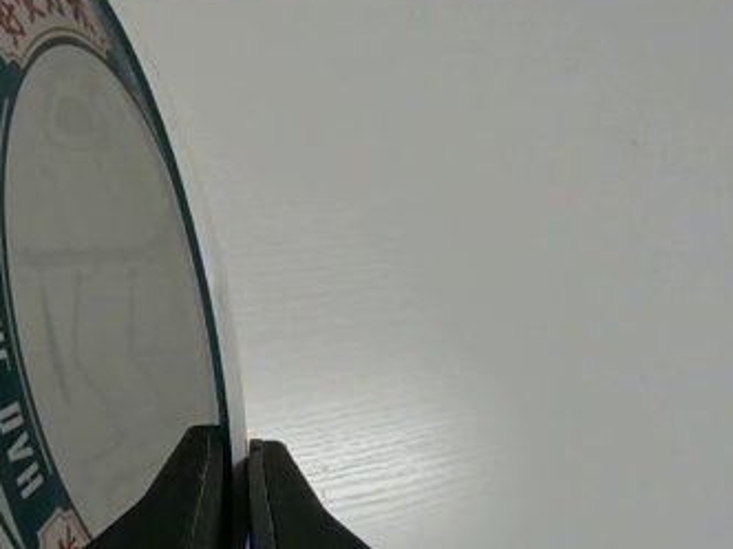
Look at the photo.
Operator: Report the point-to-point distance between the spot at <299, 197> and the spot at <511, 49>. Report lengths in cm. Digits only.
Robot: 15.0
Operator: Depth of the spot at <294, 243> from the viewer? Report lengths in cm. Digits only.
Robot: 42.1
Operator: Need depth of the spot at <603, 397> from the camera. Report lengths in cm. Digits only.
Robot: 45.5
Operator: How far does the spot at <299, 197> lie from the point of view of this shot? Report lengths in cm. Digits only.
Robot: 42.7
